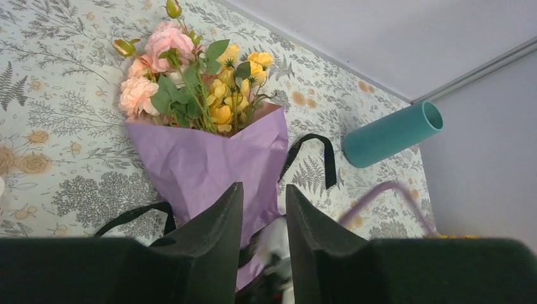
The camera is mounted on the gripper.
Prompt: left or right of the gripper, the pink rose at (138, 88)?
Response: Left

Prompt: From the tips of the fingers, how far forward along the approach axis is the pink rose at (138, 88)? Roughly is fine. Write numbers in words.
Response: Twenty-six centimetres

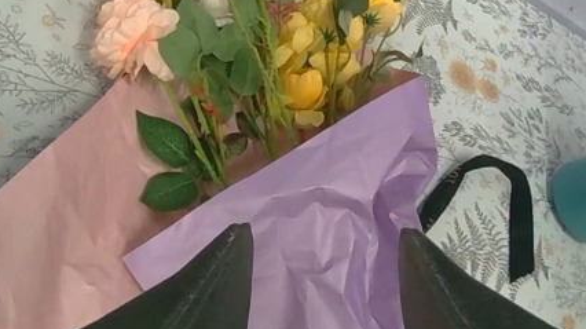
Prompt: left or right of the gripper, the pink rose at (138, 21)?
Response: Left

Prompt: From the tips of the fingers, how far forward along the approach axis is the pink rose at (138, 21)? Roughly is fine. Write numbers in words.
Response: Twenty-six centimetres

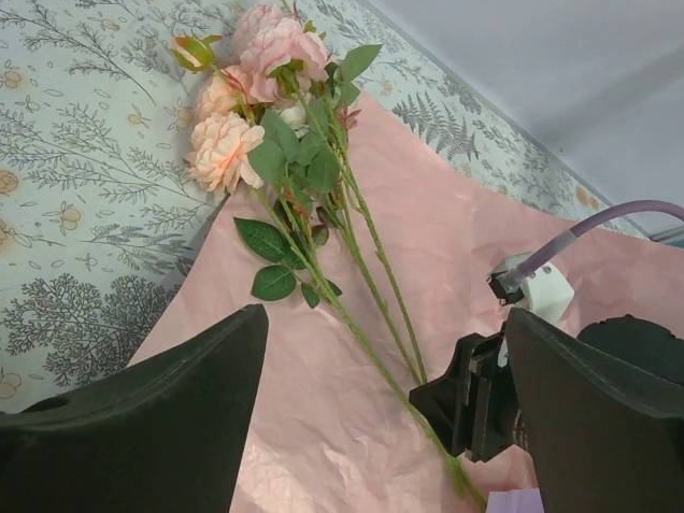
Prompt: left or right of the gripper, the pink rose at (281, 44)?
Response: Left

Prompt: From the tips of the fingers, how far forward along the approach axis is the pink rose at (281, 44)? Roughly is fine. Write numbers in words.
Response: Twenty-eight centimetres

